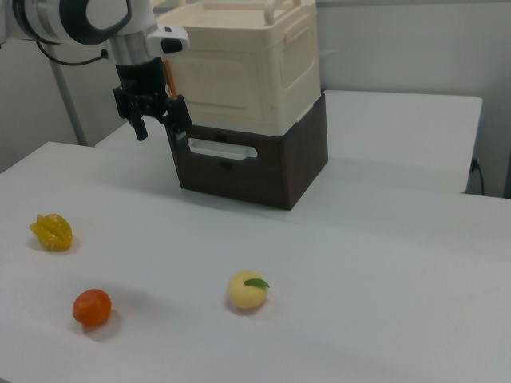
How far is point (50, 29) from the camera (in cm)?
65.2
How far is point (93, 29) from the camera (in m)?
0.648
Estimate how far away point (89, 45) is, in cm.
66.9
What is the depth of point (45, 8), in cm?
63.6
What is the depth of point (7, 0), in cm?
66.5
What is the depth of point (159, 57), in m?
0.801
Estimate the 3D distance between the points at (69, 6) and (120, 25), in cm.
8.3
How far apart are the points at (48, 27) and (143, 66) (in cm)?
16.1
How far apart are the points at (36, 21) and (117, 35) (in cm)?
11.5
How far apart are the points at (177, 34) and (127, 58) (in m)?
0.087
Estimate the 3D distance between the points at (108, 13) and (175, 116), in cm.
20.0
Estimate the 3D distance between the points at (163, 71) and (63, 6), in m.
0.208
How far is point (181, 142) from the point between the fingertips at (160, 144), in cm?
5.9
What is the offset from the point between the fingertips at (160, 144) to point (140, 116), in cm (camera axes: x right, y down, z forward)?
-3.7, -5.0, 0.0
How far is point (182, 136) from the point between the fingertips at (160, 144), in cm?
6.2
